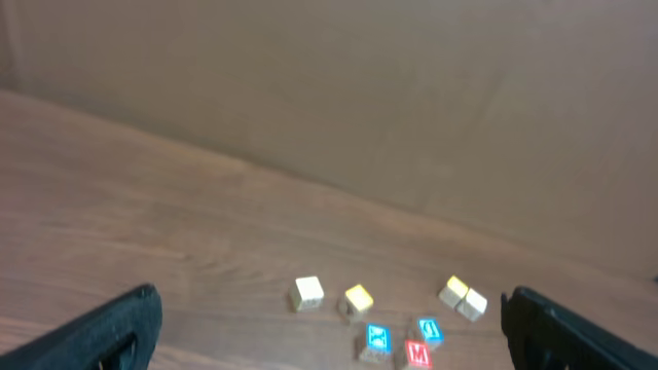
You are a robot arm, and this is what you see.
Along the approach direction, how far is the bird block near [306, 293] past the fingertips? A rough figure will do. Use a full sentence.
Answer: The along-axis distance from the fingertips to the bird block near [306, 293] works out to 24 cm.
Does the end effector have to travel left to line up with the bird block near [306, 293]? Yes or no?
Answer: yes
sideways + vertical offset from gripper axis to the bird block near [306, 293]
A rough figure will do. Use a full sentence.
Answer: The sideways and vertical offset from the gripper's axis to the bird block near [306, 293] is 3 cm to the left and 23 cm down.
